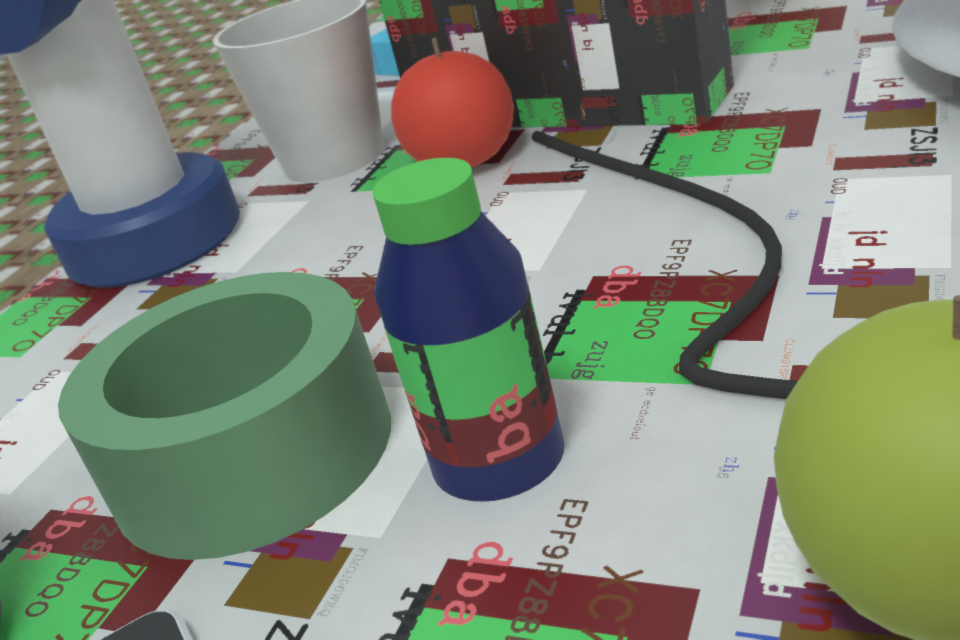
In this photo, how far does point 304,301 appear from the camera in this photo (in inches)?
14.85

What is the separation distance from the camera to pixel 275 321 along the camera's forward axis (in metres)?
0.397

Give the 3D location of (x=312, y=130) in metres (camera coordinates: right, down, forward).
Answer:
(-0.096, -0.108, 0.585)

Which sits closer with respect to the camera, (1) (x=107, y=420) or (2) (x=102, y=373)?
(1) (x=107, y=420)

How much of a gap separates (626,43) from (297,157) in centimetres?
19.9

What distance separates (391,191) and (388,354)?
0.138m

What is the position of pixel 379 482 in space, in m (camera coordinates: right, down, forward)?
(-0.035, 0.056, 0.356)

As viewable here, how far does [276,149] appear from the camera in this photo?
0.605 meters

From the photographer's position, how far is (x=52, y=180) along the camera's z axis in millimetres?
3325

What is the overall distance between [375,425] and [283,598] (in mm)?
71

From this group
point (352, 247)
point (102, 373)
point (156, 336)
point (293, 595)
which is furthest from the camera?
point (352, 247)

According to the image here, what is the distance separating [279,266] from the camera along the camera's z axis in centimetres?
52.1

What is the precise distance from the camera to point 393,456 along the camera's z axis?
1.202 feet

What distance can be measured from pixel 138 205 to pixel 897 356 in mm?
419

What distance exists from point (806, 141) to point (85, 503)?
0.368m

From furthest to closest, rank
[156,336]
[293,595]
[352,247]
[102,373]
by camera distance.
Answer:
[352,247] → [156,336] → [102,373] → [293,595]

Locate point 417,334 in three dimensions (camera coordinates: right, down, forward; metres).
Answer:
(-0.019, 0.004, 0.303)

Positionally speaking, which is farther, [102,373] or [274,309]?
[274,309]

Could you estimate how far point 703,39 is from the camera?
1.756ft

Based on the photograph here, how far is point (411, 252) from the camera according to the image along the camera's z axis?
0.297 metres

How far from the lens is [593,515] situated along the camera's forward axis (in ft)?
1.044

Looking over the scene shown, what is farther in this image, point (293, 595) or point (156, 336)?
point (156, 336)

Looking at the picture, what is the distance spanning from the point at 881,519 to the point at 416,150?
0.378 meters
